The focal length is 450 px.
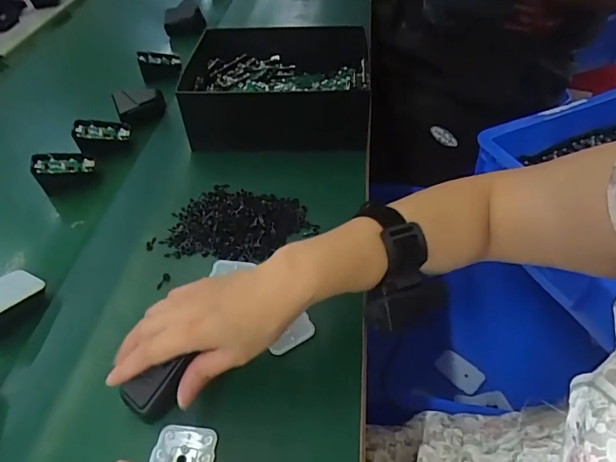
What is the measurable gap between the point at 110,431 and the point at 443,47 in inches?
29.40

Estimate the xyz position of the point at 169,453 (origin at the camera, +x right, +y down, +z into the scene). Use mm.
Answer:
(-100, 162, 324)

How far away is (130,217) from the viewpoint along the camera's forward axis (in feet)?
1.635

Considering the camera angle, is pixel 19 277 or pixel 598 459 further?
pixel 19 277

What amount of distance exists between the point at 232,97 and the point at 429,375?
1.601ft

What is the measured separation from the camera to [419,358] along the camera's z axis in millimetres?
694

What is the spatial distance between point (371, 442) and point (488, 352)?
1.037 ft

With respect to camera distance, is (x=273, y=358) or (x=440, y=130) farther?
(x=440, y=130)

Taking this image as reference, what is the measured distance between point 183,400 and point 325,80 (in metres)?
0.448

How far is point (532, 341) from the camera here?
0.670 metres

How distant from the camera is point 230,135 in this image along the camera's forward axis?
0.555 m

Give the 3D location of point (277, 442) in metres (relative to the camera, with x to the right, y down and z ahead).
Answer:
(-0.023, 0.156, 0.330)

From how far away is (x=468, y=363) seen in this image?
0.682 meters

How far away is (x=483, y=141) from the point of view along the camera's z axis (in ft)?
2.014

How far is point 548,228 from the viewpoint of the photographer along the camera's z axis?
0.340m

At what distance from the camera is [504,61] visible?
76.2cm

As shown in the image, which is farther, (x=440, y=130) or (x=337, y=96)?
(x=440, y=130)

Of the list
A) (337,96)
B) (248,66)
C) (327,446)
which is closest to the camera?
(327,446)

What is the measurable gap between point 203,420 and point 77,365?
0.400 ft

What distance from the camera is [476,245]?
36.9cm

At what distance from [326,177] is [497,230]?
0.909 feet

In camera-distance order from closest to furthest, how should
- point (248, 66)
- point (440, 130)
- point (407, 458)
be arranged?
point (407, 458) → point (248, 66) → point (440, 130)

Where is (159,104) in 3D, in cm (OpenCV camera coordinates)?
(-20.8, -17.7, 62.5)
